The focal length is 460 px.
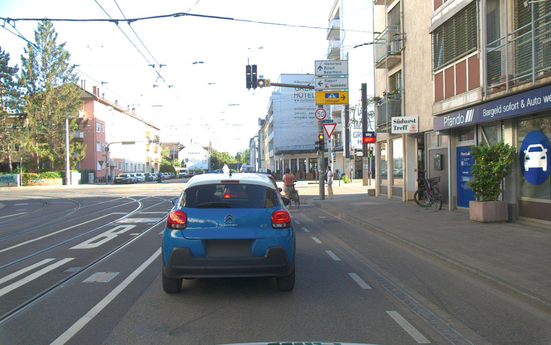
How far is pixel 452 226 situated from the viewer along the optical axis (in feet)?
35.6

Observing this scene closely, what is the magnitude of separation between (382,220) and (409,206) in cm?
419

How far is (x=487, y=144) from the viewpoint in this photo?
38.4ft

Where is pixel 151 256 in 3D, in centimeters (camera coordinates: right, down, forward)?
(-239, 152, 861)

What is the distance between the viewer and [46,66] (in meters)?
59.2

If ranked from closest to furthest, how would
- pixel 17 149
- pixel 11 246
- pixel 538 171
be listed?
pixel 11 246 < pixel 538 171 < pixel 17 149

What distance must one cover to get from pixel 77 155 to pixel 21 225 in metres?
57.8

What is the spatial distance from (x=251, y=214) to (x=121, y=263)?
3336 millimetres

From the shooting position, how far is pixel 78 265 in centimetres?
768

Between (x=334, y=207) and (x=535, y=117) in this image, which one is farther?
(x=334, y=207)

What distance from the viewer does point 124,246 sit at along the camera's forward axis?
32.3ft

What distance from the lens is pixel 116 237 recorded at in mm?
10729

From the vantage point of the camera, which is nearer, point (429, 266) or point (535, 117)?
point (429, 266)

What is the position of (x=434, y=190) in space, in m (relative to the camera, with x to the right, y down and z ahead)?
(5.16, 0.65, 15.49)

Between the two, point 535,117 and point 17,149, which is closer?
point 535,117

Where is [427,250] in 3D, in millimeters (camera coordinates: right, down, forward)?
(2694, 1398, 8450)

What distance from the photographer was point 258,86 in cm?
2299

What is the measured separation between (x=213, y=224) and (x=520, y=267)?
4.49 meters

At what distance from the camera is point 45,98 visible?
6102cm

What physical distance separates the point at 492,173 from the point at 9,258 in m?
10.7

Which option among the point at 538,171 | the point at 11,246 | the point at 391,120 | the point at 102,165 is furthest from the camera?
the point at 102,165

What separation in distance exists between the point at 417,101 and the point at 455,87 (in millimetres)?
4364

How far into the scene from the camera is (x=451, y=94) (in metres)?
13.7
